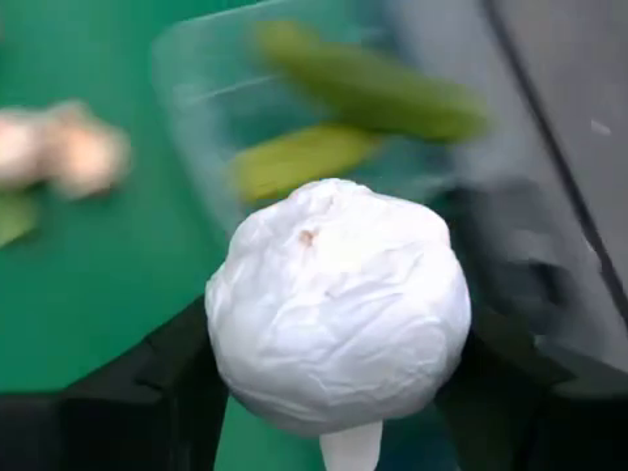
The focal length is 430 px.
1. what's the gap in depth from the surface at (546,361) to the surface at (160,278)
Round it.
Approx. 9 inches.
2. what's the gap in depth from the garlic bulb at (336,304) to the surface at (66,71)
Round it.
Approx. 8 inches.
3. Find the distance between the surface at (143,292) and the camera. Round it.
Approx. 11 inches.
